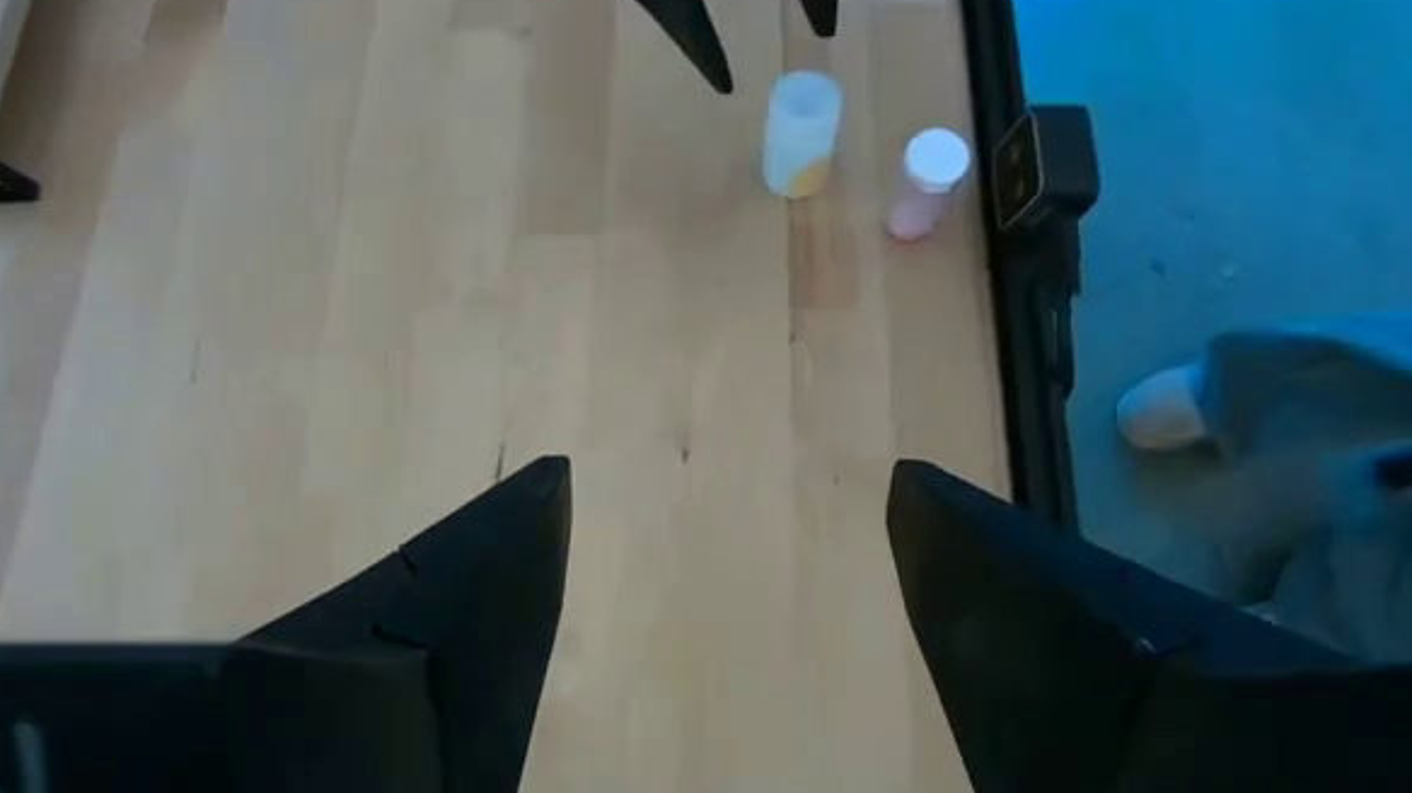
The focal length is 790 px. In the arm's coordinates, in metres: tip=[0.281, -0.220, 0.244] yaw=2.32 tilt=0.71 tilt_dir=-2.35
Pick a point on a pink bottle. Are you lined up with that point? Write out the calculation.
Pink bottle: pixel (934, 151)
Where the gripper would land if lowered straight down: (708, 610)
Offset right in the picture ≈ 0.099 m
Offset up in the picture ≈ 0.183 m
Picture right, in the arm's axes = (cos(yaw), sin(yaw)) = (cos(2.32), sin(2.32)) = (-0.681, 0.732)
Picture up, in the arm's axes = (-sin(yaw), cos(yaw)) = (-0.732, -0.681)
Move = offset right × picture right + offset up × picture up = 0.099 × (-0.681, 0.732) + 0.183 × (-0.732, -0.681) = (-0.201, -0.052) m
Target = tip + move = (0.281, -0.220) + (-0.201, -0.052) = (0.080, -0.272) m
Distance to move = √((-0.201)² + (-0.052)²) = 0.208 m
Lined up (within 0.02 m)? 0.208 ≥ 0.02, so no
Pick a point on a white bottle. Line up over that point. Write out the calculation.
White bottle: pixel (806, 93)
Where the gripper would land if lowered straight down: (708, 610)
Offset right in the picture ≈ 0.047 m
Offset up in the picture ≈ 0.215 m
Picture right, in the arm's axes = (cos(yaw), sin(yaw)) = (cos(2.32), sin(2.32)) = (-0.681, 0.732)
Picture up, in the arm's axes = (-sin(yaw), cos(yaw)) = (-0.732, -0.681)
Move = offset right × picture right + offset up × picture up = 0.047 × (-0.681, 0.732) + 0.215 × (-0.732, -0.681) = (-0.189, -0.112) m
Target = tip + move = (0.281, -0.220) + (-0.189, -0.112) = (0.092, -0.332) m
Distance to move = √((-0.189)² + (-0.112)²) = 0.220 m
Lined up before the move (within 0.02 m)? 0.220 ≥ 0.02, so no
